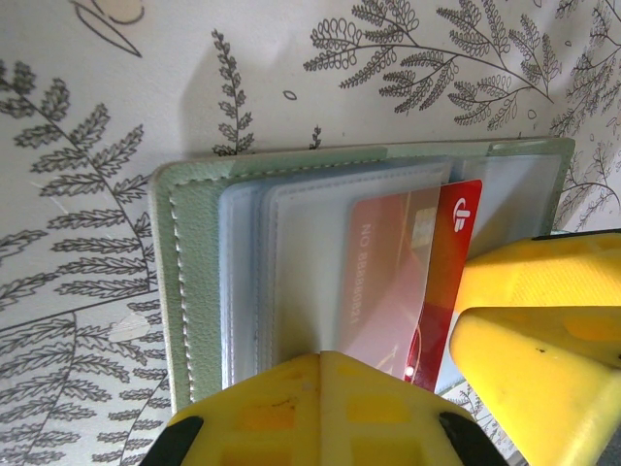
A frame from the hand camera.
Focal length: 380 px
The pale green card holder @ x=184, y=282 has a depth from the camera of 7.6 centimeters.
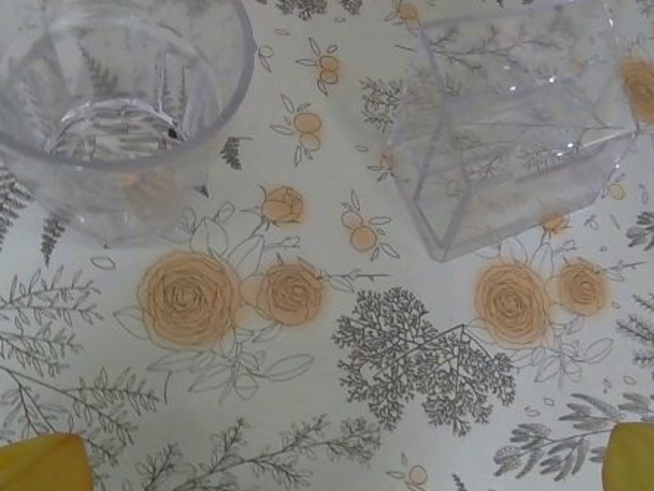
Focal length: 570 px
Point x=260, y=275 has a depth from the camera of 24.1 centimeters.
